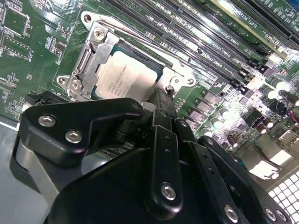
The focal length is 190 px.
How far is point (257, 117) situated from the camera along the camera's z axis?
170mm

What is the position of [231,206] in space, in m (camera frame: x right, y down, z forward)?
(0.030, 0.035, 0.068)

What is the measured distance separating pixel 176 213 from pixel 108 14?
0.135 meters

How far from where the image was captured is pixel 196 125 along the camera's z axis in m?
0.184

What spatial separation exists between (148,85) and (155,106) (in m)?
0.028

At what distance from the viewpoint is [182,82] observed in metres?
0.159

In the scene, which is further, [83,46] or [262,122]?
[262,122]

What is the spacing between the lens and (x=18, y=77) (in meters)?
0.158

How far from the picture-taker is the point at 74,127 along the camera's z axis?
0.075m

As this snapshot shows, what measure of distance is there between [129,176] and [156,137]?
26 mm

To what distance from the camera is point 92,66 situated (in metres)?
0.147

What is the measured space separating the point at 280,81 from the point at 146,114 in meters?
0.122

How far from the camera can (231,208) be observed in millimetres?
67

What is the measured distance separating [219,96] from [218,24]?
0.203 feet

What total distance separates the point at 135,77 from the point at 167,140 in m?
0.073

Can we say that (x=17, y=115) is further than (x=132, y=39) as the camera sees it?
Yes

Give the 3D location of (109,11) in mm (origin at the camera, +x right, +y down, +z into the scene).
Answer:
(-29, -73, 134)

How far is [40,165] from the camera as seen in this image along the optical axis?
0.065 meters

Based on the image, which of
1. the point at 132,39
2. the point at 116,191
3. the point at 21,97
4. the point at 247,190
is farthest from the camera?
the point at 21,97

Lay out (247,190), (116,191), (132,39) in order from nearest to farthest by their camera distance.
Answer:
(116,191), (247,190), (132,39)

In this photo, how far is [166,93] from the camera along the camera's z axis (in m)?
0.157

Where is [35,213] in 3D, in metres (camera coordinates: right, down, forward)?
(-0.164, 0.148, 0.264)

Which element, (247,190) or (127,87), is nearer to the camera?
(247,190)
